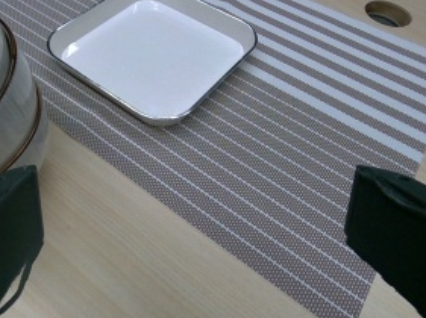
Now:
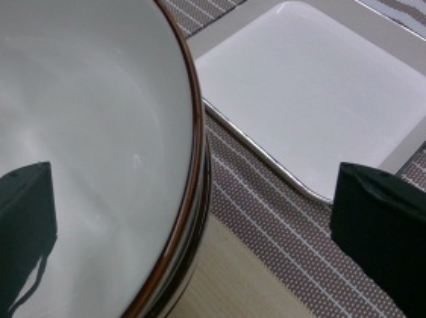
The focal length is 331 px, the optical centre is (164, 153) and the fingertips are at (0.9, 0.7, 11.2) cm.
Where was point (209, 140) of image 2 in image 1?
[74, 93]
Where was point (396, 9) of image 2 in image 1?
[221, 0]
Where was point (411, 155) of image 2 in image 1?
[217, 85]
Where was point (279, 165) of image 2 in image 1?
[127, 105]
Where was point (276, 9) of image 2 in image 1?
[133, 6]
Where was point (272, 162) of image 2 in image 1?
[122, 104]
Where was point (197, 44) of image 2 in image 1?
[67, 32]
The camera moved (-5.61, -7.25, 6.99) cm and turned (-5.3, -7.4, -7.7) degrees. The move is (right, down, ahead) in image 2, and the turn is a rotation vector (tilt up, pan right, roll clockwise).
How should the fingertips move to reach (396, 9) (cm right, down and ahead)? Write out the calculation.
Match in image 1: (221, 0)
Lens distortion: small
Without the rotation = (221, 0) rotated by (5.3, 7.4, 7.7) degrees = (294, -32)
Shift in x = 294 - 396 = -102 px
Pixels from centre = 294 - 164 = 130 px
Depth = (focal length * move right - pixels from centre * move ahead) / shift = (331 * (-5.61) - 130 * 6.99) / (-102) = (-1856.91 - 908.7) / (-102) = -2765.61 / (-102) = 27.1 cm
Right of the camera: about 19.2 cm
Down from the camera: about -12.0 cm
From the fingertips = (right, down, depth) - fingertips = (19.2, -12.0, 27.1) - (0.9, 0.7, 11.2) = (18.3, -12.7, 15.9) cm
Between the fingers? no
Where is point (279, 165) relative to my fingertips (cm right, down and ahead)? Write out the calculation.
Match in image 1: (127, 105)
Lens distortion: small
Without the rotation = (127, 105) rotated by (5.3, 7.4, 7.7) degrees = (178, 72)
Shift in x = 178 - 279 = -101 px
Pixels from centre = 178 - 164 = 14 px
Depth = (focal length * move right - pixels from centre * move ahead) / shift = (331 * (-5.61) - 14 * 6.99) / (-101) = (-1856.91 - 97.86) / (-101) = -1954.77 / (-101) = 19.4 cm
Right of the camera = (x - centre x) * depth / focal length = (279 - 164) * 19.4 / 331 = 6.7 cm
Down from the camera = (y - centre y) * depth / focal length = (165 - 153) * 19.4 / 331 = 0.7 cm
From the fingertips = (right, down, depth) - fingertips = (6.7, 0.7, 19.4) - (0.9, 0.7, 11.2) = (5.8, 0.0, 8.2) cm
Between the fingers? no
